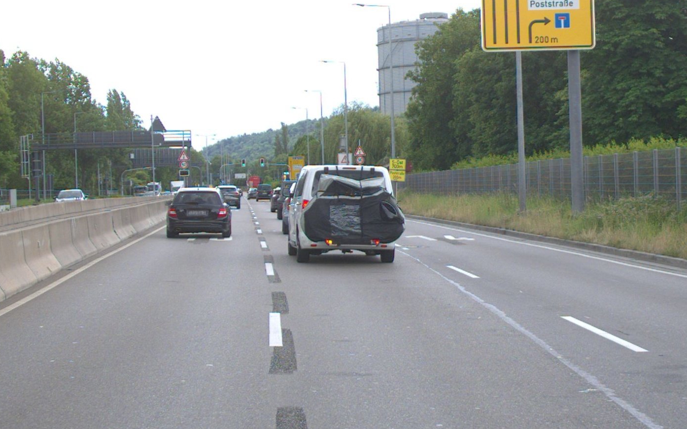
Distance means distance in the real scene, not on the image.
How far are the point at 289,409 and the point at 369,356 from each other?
143 inches

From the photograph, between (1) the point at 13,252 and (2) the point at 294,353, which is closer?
(2) the point at 294,353

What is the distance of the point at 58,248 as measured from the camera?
90.0 feet

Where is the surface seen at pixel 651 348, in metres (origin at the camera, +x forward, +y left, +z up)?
(15.53, -2.84, -1.23)

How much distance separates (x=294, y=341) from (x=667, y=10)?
5901cm

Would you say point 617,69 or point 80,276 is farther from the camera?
point 617,69

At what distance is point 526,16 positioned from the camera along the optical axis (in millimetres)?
45949

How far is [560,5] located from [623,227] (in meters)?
9.83

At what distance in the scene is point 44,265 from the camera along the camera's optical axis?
25.4 metres

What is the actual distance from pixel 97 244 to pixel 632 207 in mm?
14878

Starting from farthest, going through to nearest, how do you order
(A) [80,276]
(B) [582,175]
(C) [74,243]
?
(B) [582,175] → (C) [74,243] → (A) [80,276]

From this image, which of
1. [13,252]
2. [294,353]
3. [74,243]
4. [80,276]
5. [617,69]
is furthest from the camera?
[617,69]

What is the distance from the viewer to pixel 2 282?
20.9m

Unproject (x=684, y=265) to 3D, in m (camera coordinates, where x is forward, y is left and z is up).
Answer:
(29.99, -6.08, -0.90)

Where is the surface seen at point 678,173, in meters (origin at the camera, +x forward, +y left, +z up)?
(40.48, -8.06, 0.98)

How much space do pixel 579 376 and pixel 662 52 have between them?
61.1 metres

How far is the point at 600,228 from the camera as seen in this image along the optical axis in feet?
135

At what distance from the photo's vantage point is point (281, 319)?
18.8m

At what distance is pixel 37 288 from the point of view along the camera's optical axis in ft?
76.2

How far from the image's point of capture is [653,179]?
43830 mm

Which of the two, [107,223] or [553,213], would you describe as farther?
[553,213]

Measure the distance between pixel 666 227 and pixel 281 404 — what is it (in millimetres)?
24139

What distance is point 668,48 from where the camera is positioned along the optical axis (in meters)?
72.3
